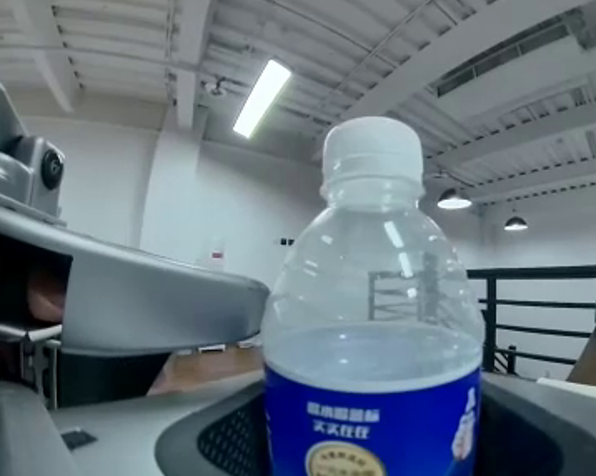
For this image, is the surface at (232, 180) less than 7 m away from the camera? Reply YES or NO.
YES
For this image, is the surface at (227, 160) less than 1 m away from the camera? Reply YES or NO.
NO
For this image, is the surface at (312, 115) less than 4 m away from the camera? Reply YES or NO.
YES
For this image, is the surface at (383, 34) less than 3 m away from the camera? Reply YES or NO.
YES
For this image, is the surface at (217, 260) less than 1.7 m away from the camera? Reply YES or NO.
NO
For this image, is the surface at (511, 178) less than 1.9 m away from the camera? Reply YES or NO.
NO
